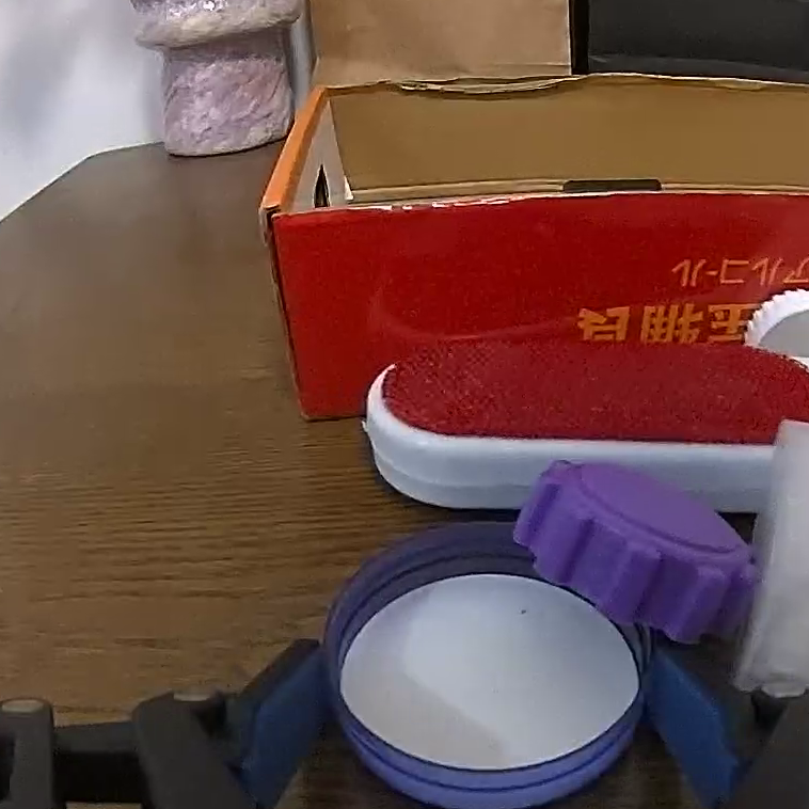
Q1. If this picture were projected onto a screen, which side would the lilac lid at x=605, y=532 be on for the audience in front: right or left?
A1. Right

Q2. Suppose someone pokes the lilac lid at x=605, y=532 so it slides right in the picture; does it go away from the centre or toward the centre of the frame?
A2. Away from the centre

